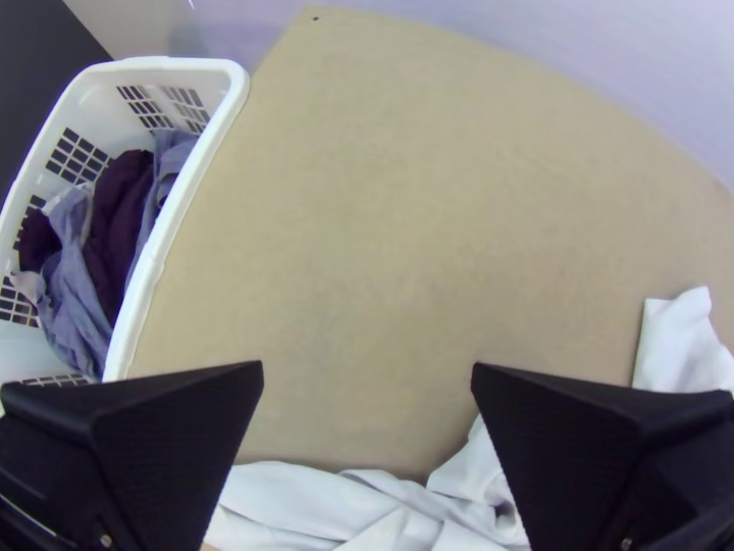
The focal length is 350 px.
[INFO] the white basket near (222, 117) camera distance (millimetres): 300
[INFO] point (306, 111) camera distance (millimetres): 309
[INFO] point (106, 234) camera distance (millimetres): 373
